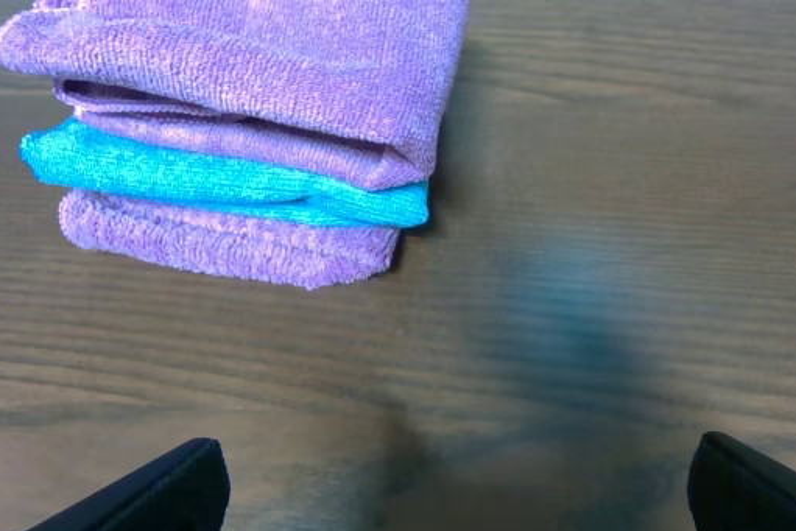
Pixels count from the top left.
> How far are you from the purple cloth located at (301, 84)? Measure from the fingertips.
5.0 in.
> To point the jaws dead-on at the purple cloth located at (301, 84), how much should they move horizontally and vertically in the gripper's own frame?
Left by 1.9 in, up by 2.3 in.
